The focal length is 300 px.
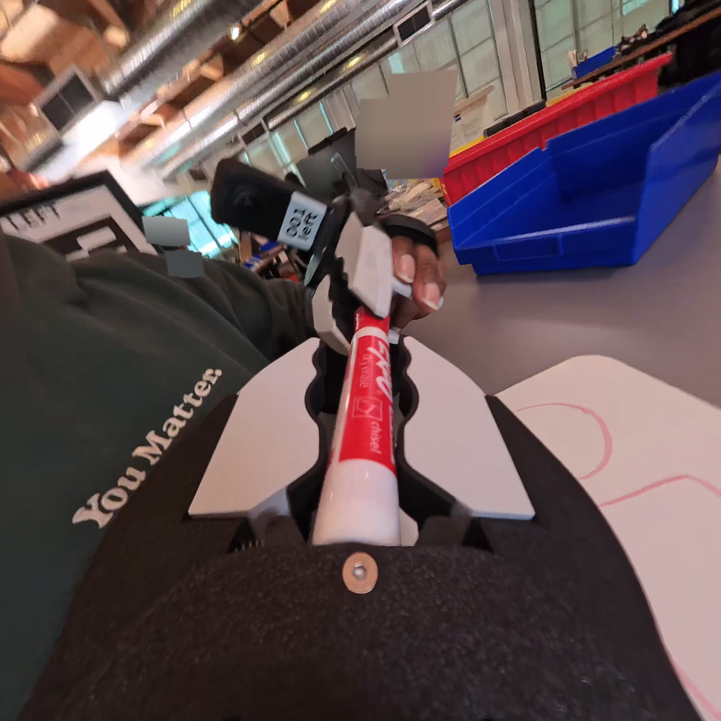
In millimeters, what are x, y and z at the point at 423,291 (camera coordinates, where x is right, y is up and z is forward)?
(35, 38, 166)

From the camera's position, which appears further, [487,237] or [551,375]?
[487,237]

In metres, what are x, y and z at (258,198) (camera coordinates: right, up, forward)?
(-0.073, 0.116, 0.216)

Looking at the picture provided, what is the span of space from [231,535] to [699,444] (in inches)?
8.78

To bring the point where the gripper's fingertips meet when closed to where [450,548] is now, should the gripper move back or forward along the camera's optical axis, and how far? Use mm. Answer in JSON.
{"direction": "back", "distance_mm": 91}

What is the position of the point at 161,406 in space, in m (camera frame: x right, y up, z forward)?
(-0.140, -0.033, 0.212)

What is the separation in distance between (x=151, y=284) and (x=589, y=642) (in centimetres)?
35.2

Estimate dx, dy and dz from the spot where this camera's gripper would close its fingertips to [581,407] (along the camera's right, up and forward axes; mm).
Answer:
(148, -39, 57)

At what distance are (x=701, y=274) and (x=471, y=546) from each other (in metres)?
0.34

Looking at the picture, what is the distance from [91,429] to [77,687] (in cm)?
18.5

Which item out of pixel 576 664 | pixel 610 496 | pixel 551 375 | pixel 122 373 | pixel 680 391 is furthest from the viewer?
pixel 551 375

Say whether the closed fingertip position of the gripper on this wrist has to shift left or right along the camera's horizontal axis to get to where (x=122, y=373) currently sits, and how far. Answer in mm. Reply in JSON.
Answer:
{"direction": "left", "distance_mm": 165}

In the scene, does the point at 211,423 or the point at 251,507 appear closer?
the point at 251,507

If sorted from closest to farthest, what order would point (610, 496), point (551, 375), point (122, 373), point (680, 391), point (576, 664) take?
1. point (576, 664)
2. point (610, 496)
3. point (680, 391)
4. point (122, 373)
5. point (551, 375)

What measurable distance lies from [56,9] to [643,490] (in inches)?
174.68

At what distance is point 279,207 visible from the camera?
0.23 metres

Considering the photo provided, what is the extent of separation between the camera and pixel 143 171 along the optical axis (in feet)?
15.81

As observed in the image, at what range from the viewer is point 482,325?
0.34 metres

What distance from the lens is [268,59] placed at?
156.76 inches

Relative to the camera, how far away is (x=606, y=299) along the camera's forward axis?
280 millimetres

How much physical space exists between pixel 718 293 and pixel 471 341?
0.595ft

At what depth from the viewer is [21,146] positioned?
3.29 m

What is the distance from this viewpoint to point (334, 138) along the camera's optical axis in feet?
14.89

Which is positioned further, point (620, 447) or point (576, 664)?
point (620, 447)

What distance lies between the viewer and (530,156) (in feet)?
1.60

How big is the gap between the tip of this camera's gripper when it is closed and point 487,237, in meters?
0.41

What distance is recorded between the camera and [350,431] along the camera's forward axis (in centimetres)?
7.8
